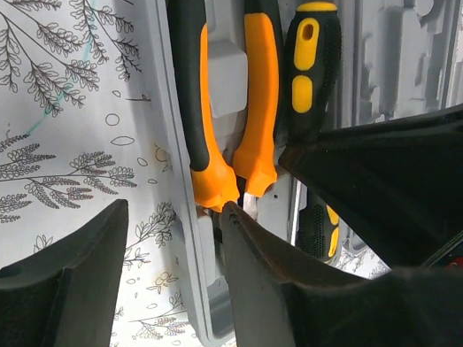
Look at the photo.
To line up with the black-and-yellow screwdriver seen at (312, 52), does the gripper go right or left?
=> Right
Would the gripper's fingertips be past the black-and-yellow screwdriver seen at (312, 52) after a 1 inch push forward?
=> No
